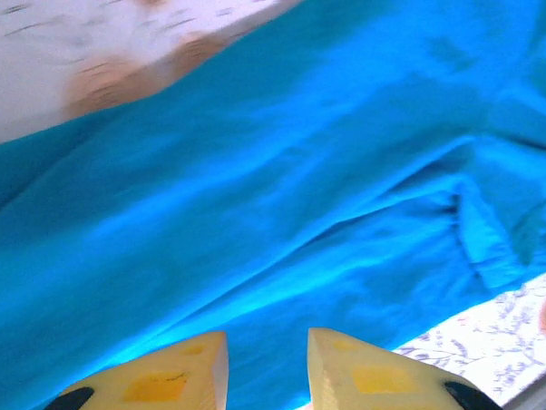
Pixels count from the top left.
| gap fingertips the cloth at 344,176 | 10.1 cm |
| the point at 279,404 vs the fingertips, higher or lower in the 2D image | lower |
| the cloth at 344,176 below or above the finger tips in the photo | above |
